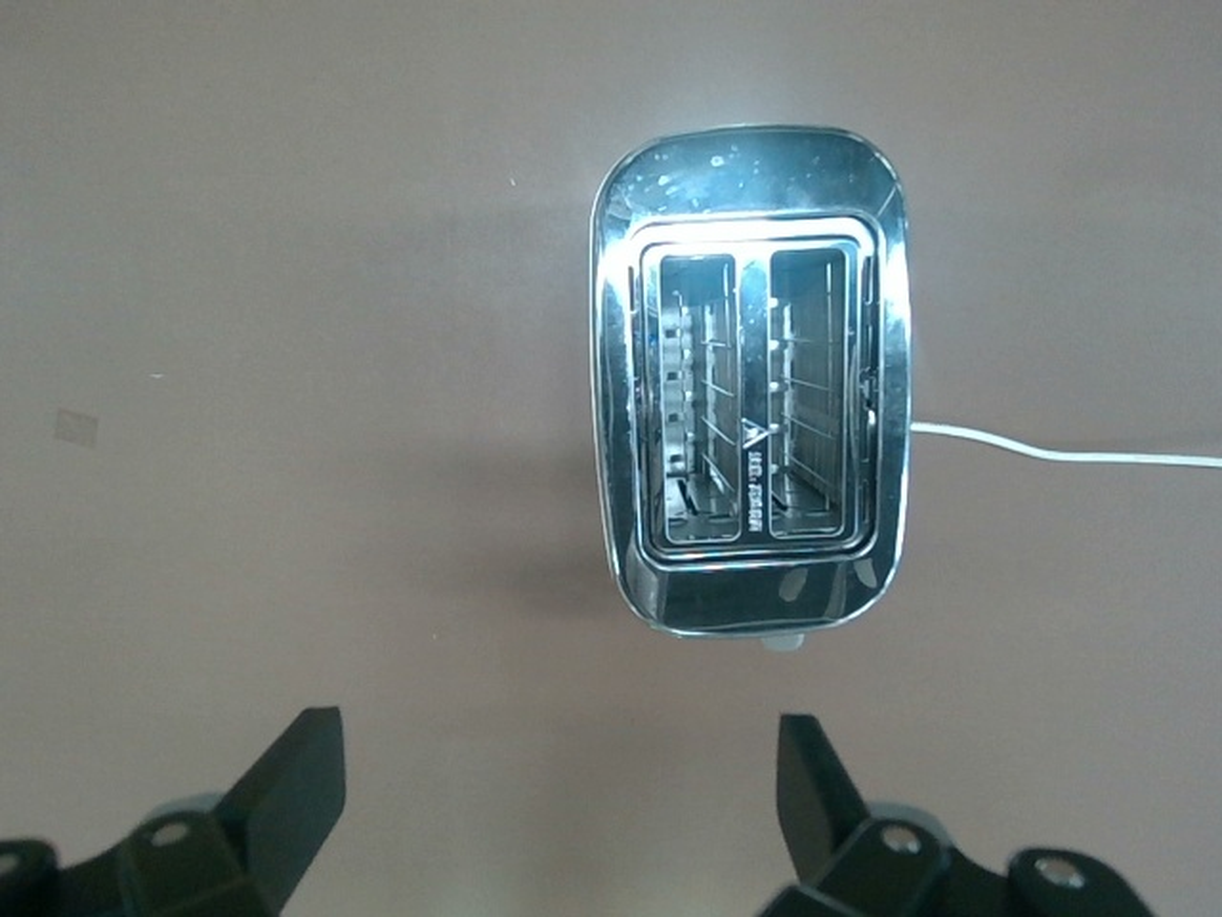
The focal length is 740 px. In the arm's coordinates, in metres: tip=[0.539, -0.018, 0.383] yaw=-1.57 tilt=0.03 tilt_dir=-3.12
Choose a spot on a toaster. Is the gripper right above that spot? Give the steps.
Toaster: at (751, 459)
Where the gripper would land: (595, 463)
Gap right in the image ≈ 0.079 m
Gap up in the image ≈ 0.029 m
Image right, in the arm's axes = (cos(yaw), sin(yaw)) = (cos(-1.57), sin(-1.57)) = (0.001, -1.000)
Image up, in the arm's axes = (-sin(yaw), cos(yaw)) = (1.000, 0.001)
Move = gap right × image right + gap up × image up = 0.079 × (0.001, -1.000) + 0.029 × (1.000, 0.001) = (0.029, -0.079) m
Target = tip + move = (0.539, -0.018) + (0.029, -0.079) = (0.568, -0.097) m
Distance to move = √(0.029² + (-0.079)²) = 0.084 m
Lined up (within 0.02 m)? 0.084 ≥ 0.02, so no
